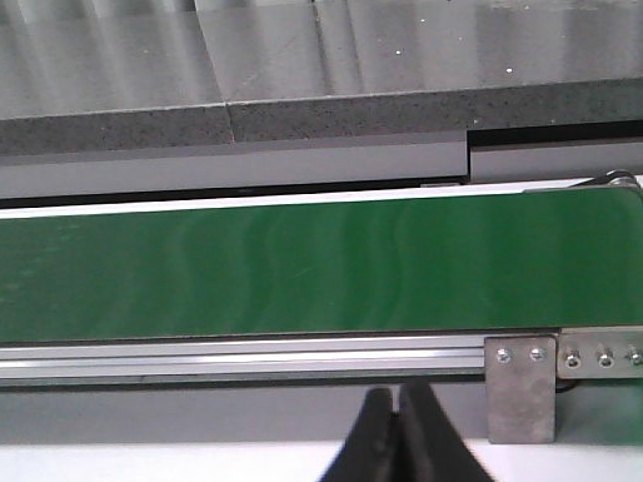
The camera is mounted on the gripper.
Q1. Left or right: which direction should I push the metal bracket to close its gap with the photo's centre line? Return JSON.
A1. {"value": "left"}

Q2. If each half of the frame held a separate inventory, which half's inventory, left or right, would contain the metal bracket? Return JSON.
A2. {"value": "right"}

